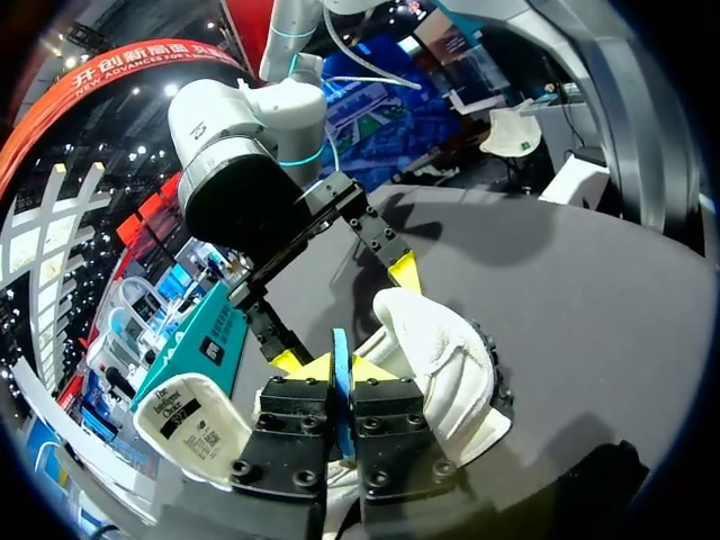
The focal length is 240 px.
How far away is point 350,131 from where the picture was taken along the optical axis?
2.075 meters

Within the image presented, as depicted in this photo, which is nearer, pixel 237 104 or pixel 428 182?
pixel 237 104

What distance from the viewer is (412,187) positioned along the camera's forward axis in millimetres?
641

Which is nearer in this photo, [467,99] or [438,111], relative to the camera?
[438,111]

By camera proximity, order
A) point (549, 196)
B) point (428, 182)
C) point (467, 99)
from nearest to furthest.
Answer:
point (549, 196) < point (428, 182) < point (467, 99)

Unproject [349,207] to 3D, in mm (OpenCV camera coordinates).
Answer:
(-2, -42, 159)

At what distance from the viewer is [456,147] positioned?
9.571 ft

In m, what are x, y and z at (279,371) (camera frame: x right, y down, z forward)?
(-0.118, 0.167, 0.350)

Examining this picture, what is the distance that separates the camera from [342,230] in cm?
73.5

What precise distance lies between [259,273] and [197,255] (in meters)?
5.628

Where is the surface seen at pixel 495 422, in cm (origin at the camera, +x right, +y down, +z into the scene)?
(9.2, 9.8, 10.9)

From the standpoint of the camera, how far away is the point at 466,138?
9.257ft

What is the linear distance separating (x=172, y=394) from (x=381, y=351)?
134 mm

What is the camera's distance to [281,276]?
2.566 feet

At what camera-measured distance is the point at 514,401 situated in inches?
4.83

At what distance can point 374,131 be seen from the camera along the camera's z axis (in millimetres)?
2111

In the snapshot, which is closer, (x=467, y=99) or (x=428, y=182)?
(x=428, y=182)

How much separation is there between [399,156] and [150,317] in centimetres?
593.4

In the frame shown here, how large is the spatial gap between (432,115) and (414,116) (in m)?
0.231

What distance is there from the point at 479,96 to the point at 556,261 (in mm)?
4401

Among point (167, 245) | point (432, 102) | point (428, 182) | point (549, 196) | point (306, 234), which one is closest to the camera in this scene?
point (306, 234)

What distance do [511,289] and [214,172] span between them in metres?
0.258

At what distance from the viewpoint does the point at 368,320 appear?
12.46 inches
